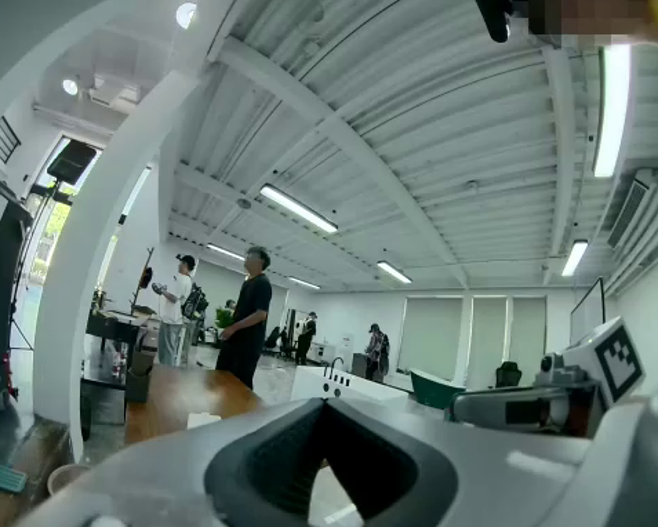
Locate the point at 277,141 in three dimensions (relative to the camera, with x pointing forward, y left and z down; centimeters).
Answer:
(201.8, 51.0, -128.2)

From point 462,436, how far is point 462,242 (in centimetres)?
370.3

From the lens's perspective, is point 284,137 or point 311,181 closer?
point 284,137

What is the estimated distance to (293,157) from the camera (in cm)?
218.3

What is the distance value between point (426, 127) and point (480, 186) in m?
0.924

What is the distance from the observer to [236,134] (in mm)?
1948

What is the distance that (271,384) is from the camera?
10.236 ft

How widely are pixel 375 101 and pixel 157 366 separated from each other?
231.5 centimetres

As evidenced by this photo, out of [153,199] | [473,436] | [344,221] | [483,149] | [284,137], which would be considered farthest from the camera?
[153,199]

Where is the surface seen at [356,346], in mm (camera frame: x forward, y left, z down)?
(4779, -688, 2013)

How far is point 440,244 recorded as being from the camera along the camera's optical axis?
3037 millimetres

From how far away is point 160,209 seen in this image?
3111 mm

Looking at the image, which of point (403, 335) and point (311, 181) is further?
point (403, 335)

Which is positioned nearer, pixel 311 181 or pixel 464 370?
pixel 311 181

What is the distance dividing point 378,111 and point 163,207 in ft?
11.976

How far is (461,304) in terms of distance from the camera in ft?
13.855

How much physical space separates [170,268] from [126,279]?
1146 millimetres

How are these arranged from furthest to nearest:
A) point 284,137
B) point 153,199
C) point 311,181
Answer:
point 153,199
point 311,181
point 284,137

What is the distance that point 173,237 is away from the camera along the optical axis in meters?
4.604

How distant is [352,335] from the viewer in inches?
193.99

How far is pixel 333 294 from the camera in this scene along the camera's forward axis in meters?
5.517

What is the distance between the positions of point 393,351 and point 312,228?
3.259 m

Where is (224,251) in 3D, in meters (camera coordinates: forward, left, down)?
(4.506, 2.408, -0.315)
